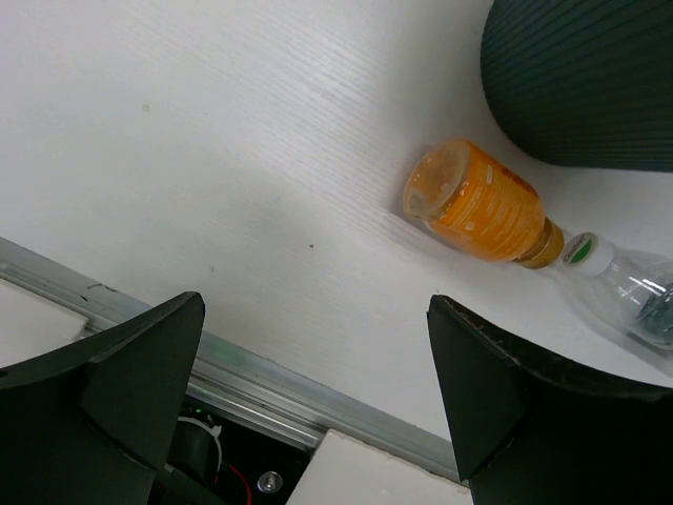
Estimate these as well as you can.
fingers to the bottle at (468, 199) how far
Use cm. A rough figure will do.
14 centimetres
